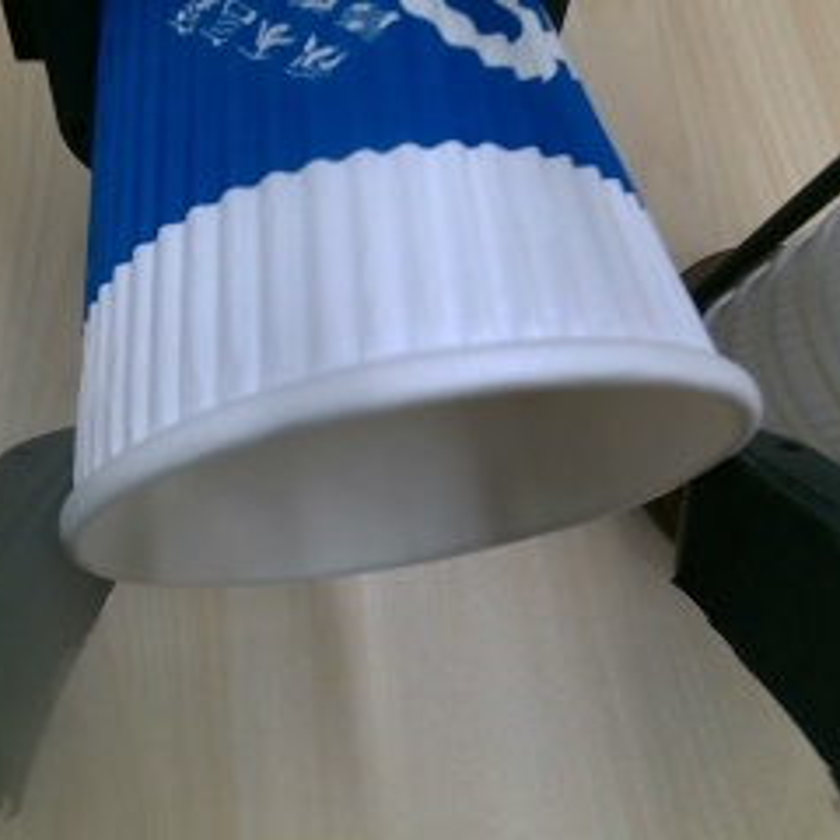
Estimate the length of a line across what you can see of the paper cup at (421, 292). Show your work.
Actual span ≈ 5.1 cm
Edges: (92, 292), (684, 292)
Apparent span = 684 − 92 = 592 px
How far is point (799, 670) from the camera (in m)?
0.078
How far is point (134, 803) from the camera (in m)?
0.165
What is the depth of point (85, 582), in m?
0.085
